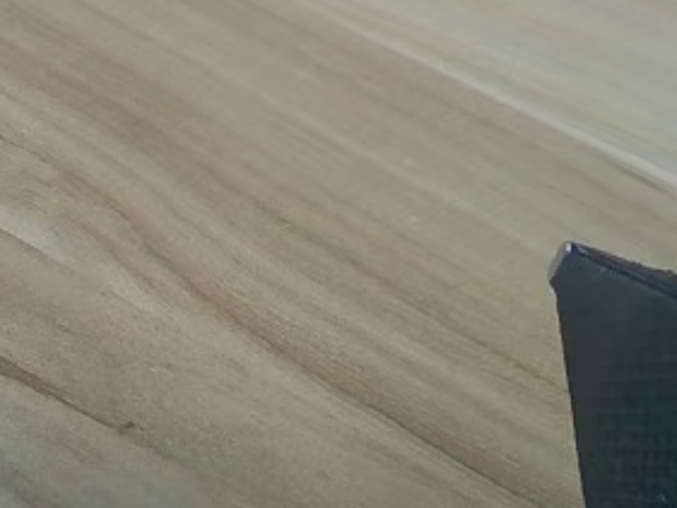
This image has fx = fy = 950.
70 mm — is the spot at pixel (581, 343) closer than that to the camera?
no
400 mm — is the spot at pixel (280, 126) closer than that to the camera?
yes
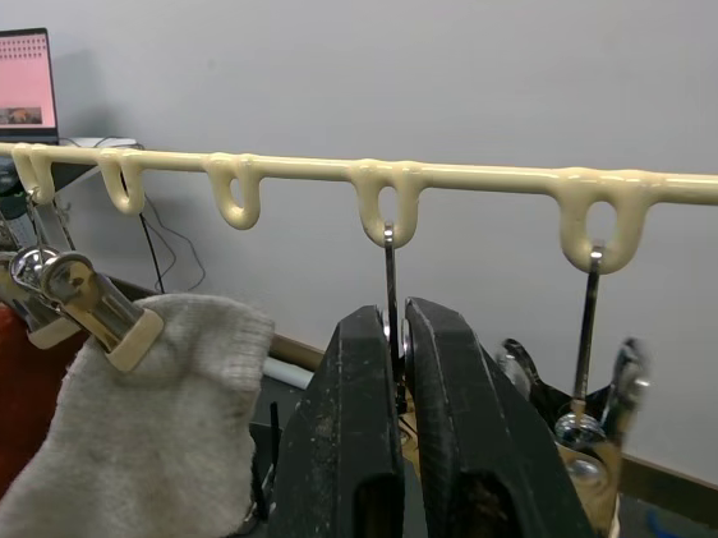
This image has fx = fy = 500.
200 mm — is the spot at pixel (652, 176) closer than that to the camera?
yes
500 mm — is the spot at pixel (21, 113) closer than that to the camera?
no
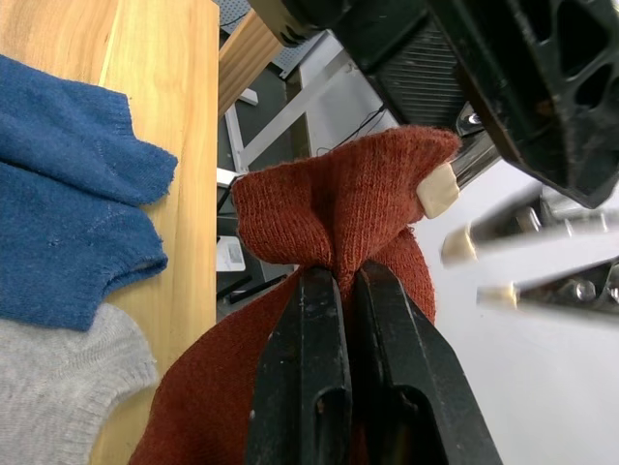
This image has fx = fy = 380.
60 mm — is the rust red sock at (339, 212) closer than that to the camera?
no
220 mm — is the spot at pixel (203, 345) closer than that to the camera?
yes
